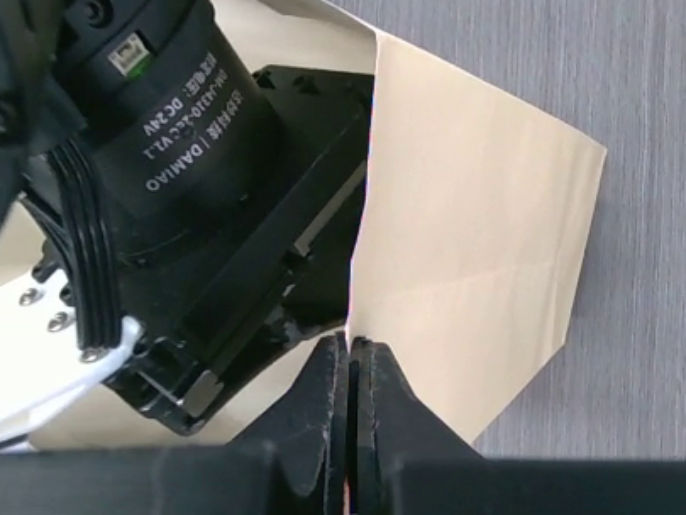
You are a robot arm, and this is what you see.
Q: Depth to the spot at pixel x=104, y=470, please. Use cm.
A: 3.6
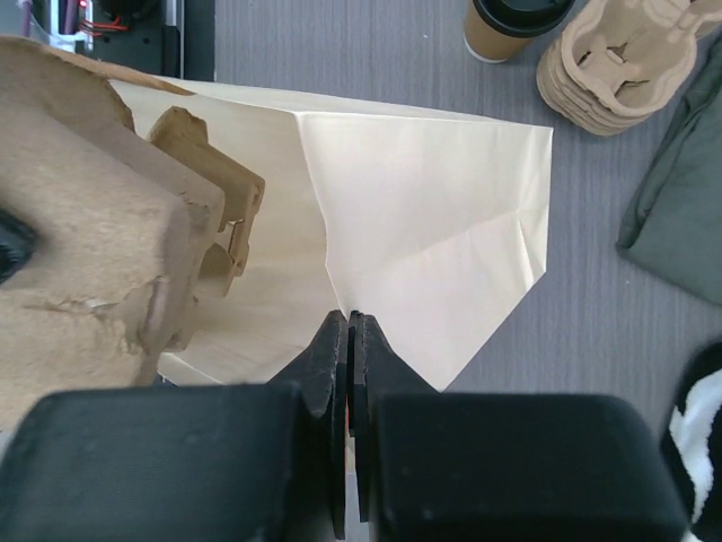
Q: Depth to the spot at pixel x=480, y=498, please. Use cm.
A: 3.0
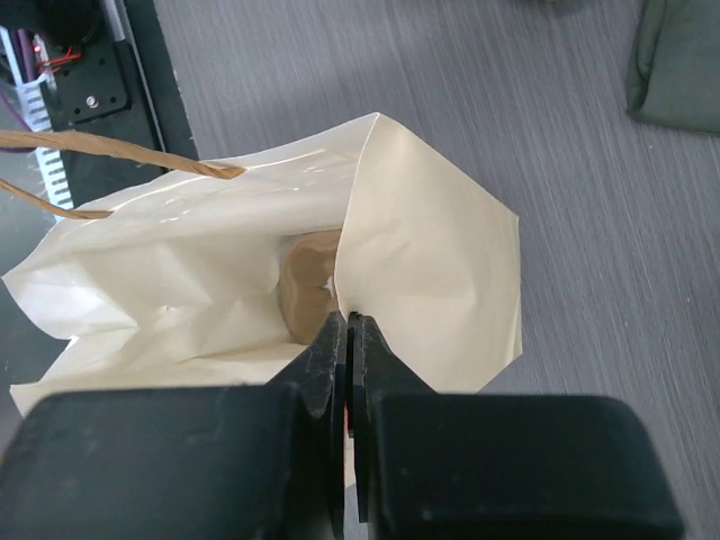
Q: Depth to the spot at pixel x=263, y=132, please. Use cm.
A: 44.9
